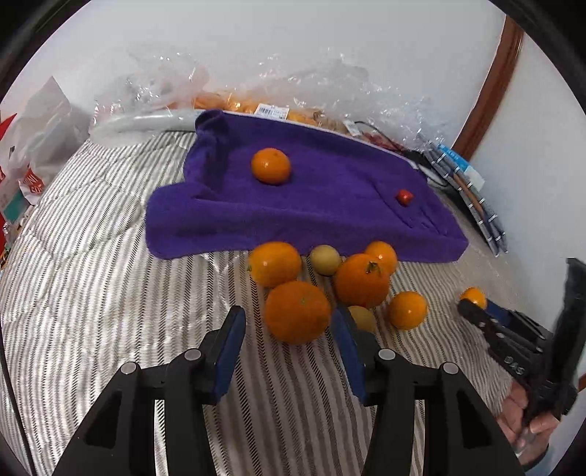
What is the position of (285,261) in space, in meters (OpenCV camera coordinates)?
(-0.003, 0.005, 0.145)

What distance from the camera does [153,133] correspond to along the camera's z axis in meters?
0.257

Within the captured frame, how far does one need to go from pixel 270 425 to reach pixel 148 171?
26.0cm

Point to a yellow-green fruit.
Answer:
(325,259)

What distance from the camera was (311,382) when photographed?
0.401ft

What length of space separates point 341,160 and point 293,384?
0.308m

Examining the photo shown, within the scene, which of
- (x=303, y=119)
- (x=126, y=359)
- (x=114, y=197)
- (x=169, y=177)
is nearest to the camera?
(x=126, y=359)

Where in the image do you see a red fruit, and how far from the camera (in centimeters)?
[404, 196], 27.7 centimeters

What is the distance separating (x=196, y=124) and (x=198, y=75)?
0.109 metres

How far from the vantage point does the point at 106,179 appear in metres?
0.182

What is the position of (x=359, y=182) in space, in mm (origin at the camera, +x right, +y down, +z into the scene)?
(97, -99, 290)

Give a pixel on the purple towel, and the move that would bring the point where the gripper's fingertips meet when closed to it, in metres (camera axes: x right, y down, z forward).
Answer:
(329, 197), offset (0.045, -0.097, 0.112)

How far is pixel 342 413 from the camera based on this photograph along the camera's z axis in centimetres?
11.2

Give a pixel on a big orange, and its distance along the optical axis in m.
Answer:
(297, 311), 0.123 m

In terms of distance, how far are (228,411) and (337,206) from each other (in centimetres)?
21.2

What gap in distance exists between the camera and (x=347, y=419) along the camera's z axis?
11.0 cm

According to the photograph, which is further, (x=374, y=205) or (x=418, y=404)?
(x=374, y=205)

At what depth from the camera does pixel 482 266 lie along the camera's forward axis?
284mm

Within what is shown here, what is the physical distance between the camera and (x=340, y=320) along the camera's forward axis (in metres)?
0.108

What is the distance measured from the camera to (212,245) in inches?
6.29

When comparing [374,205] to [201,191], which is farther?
[374,205]
